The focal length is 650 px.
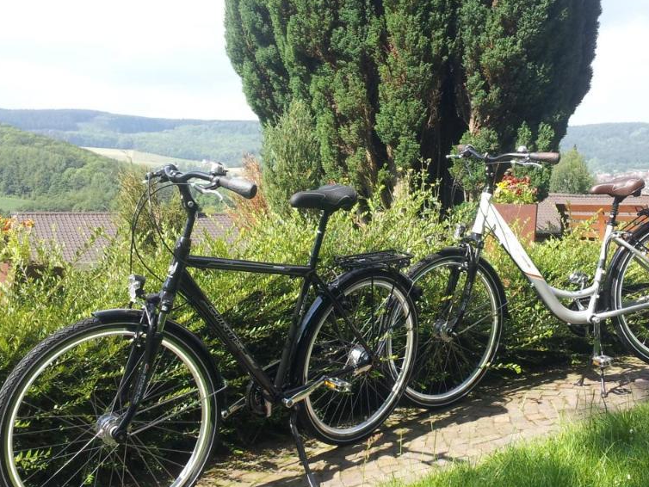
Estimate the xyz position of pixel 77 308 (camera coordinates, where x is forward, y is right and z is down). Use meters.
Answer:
(3.08, -1.11, 0.30)

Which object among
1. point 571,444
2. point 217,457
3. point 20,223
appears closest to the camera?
point 571,444

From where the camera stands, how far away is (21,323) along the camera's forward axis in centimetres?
282

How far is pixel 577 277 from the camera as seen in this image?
3.81m

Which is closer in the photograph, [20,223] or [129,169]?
[20,223]

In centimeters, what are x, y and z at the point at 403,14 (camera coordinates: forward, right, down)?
(959, 117, -338)

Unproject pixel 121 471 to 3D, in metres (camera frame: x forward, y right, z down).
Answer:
(2.97, -0.89, 1.01)

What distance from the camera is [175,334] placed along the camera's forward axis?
2.58 meters

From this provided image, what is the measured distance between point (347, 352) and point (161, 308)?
990 mm

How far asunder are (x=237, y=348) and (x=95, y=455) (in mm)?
796

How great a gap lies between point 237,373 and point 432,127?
7840 mm

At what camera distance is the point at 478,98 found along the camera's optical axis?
980 centimetres

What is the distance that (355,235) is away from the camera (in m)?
3.96

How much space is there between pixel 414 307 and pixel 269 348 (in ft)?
2.56

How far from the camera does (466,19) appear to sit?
9.59 metres

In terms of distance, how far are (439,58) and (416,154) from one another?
1.49 meters

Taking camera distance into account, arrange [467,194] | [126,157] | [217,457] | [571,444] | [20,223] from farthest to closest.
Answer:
[126,157], [467,194], [20,223], [217,457], [571,444]

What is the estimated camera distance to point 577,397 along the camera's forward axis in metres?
3.53

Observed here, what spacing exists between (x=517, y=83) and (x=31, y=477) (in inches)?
346

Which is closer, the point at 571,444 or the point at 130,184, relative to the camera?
the point at 571,444

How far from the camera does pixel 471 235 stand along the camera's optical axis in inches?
140

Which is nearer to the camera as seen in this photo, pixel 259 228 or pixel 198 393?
pixel 198 393

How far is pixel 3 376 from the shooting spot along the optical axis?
9.11 ft
